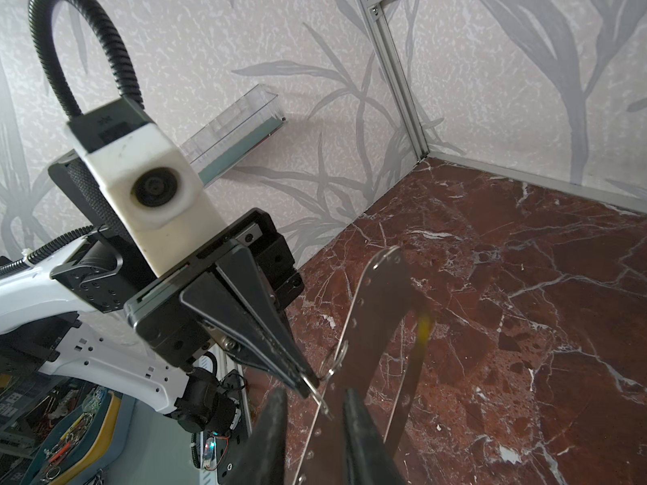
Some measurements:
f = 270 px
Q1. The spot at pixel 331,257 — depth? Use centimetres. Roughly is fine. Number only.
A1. 73

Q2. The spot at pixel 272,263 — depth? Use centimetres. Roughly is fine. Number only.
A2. 19

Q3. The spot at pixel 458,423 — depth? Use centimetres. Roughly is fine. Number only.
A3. 37

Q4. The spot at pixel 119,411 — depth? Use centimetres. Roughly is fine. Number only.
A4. 71

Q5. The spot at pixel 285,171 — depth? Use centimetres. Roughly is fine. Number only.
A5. 73

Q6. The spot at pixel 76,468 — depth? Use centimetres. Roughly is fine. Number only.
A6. 60

